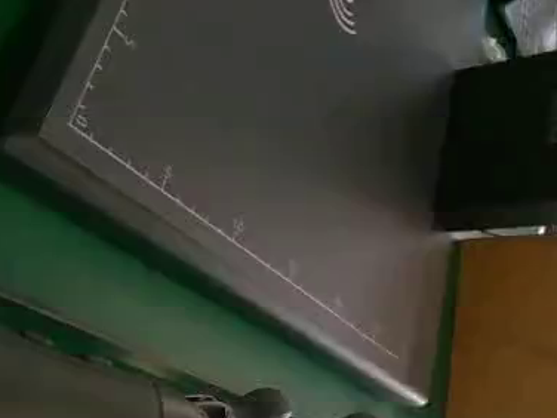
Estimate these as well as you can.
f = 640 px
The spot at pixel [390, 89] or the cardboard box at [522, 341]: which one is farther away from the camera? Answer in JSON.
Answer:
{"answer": "cardboard box at [522, 341]"}
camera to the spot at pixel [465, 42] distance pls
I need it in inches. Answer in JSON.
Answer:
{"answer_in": 23.7}
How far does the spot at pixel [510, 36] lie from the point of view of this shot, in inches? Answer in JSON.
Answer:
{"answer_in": 30.4}
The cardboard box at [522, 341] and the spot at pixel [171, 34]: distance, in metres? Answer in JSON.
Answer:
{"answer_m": 0.418}
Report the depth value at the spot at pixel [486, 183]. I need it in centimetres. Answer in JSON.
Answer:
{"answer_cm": 49.9}
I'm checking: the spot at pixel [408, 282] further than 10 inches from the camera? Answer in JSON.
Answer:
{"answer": true}
